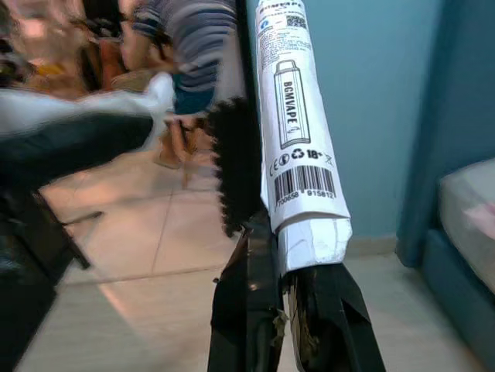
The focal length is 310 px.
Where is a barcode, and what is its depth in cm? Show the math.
Pixel: (302, 178)
Endpoints: (274, 185), (333, 180)
Apparent size = sqrt((333 - 274)**2 + (185 - 180)**2) = 59 px
Real size ~ 1.6 cm
Distance = focal length * real size / apparent size = 310 * 1.6 / 59 = 8.4 cm
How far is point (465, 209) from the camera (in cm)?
72.5
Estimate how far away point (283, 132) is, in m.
0.093
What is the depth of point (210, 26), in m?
1.070
